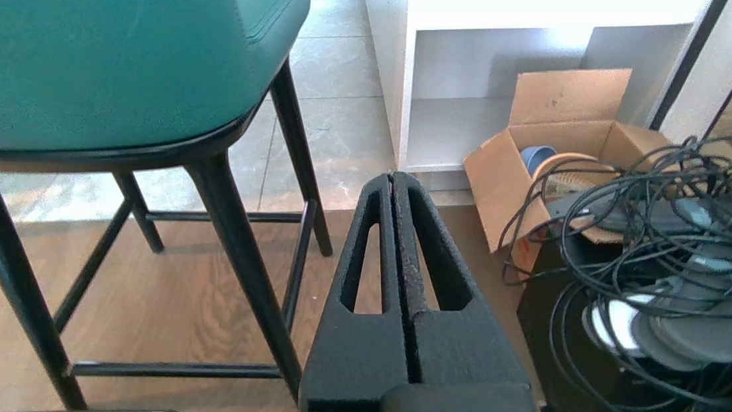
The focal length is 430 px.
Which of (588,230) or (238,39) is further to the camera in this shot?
(588,230)

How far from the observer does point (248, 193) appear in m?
1.137

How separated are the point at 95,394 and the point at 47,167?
58.8 centimetres

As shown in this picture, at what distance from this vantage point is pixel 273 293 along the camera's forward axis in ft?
1.781

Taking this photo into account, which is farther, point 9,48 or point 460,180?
point 460,180

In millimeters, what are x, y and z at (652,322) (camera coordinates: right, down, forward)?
(333, 136, 497)

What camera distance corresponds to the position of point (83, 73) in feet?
0.935

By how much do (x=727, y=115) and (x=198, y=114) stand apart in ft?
3.067

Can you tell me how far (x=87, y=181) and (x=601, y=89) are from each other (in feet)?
4.363

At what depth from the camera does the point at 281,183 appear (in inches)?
46.01

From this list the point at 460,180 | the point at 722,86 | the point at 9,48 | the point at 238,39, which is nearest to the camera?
the point at 9,48

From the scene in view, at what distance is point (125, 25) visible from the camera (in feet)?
0.884

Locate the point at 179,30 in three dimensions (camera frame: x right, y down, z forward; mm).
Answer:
(-129, -121, 286)

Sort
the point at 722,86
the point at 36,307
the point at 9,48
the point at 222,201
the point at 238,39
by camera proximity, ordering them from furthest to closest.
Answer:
the point at 722,86 > the point at 36,307 > the point at 222,201 > the point at 238,39 > the point at 9,48

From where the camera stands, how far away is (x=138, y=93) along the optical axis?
0.307 metres

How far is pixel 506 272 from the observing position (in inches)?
36.87

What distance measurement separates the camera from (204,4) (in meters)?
0.287

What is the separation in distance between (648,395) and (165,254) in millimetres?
938

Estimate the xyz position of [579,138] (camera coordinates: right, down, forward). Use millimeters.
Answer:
(487, -154, 973)

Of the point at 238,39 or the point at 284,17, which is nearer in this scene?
the point at 238,39

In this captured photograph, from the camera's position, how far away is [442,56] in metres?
1.192

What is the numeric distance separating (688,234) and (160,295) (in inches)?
37.06

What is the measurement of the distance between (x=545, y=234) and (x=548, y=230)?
11mm
